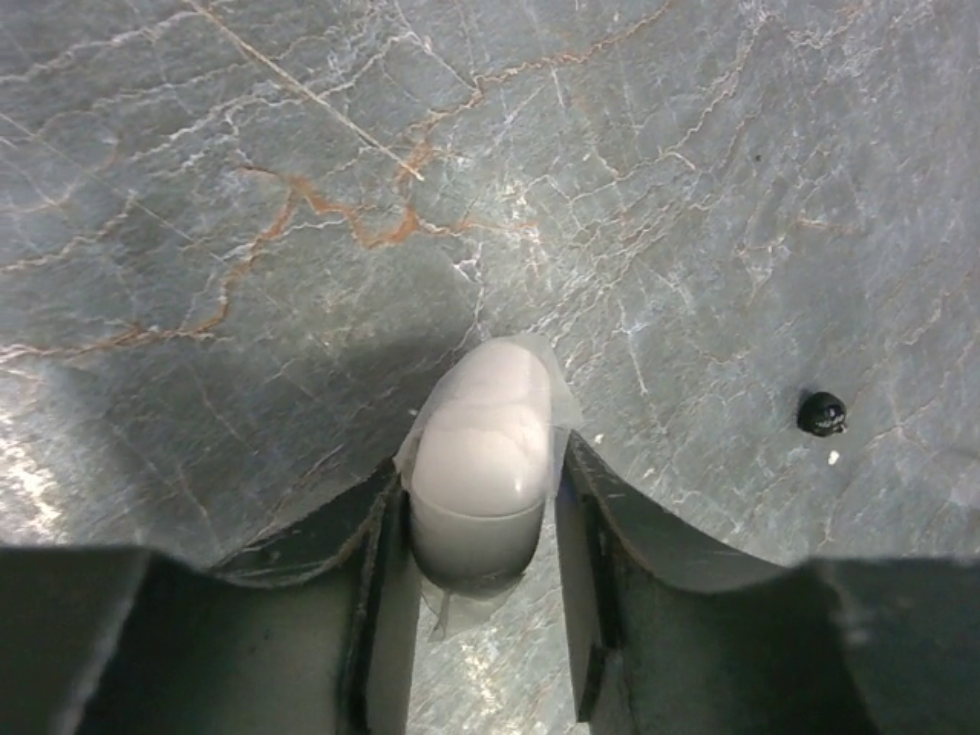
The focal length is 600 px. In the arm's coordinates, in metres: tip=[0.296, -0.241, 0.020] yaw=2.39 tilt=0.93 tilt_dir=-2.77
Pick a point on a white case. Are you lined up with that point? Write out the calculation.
White case: at (483, 421)
Going straight down, the gripper lands at: (468, 437)
Offset right in the picture ≈ -0.018 m (as if seen from straight overhead; perspective puts the point's pixel right of the landing spot)
Offset up in the picture ≈ 0.011 m
Picture right, in the arm's axes = (cos(yaw), sin(yaw)) = (cos(2.39), sin(2.39)) = (-0.731, 0.683)
Picture up, in the arm's axes = (-sin(yaw), cos(yaw)) = (-0.683, -0.731)
Move = offset right × picture right + offset up × picture up = -0.018 × (-0.731, 0.683) + 0.011 × (-0.683, -0.731) = (0.006, -0.020) m
New position = tip + move = (0.296, -0.241) + (0.006, -0.020) = (0.302, -0.261) m
Distance to move = √(0.006² + (-0.020)²) = 0.021 m
Lined up (within 0.02 m)? 0.021 ≥ 0.02, so no
